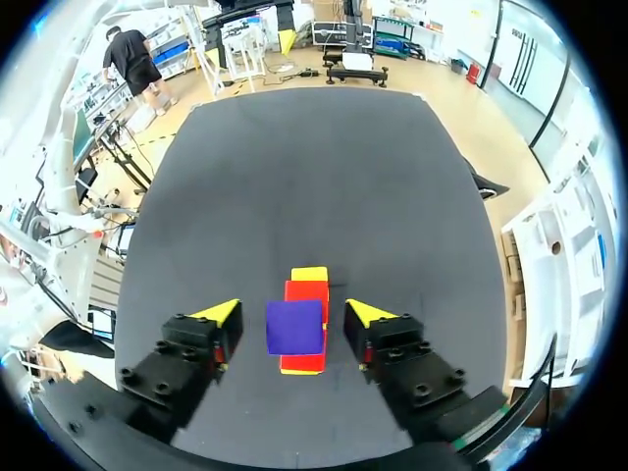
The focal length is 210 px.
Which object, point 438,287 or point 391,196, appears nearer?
point 438,287

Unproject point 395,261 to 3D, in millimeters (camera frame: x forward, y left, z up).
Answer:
(249, -122, -42)

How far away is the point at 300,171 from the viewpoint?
1.078 ft

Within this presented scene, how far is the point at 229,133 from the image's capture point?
398 millimetres

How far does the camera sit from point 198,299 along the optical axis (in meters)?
0.254

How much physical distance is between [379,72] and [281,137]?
216.4cm

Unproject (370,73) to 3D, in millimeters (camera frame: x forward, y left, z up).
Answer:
(1644, -722, 1653)

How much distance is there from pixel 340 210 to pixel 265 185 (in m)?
0.124

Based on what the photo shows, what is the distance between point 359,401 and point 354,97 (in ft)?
1.921

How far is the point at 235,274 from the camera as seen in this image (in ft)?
0.871

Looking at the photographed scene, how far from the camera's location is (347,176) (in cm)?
31.5

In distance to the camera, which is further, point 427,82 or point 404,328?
point 427,82

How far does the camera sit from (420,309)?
0.218 m

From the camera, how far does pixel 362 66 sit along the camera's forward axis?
5.458 feet

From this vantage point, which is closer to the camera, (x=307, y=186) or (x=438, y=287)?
(x=438, y=287)

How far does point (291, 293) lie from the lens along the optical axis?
0.452 feet

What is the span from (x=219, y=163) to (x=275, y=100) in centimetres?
22.8
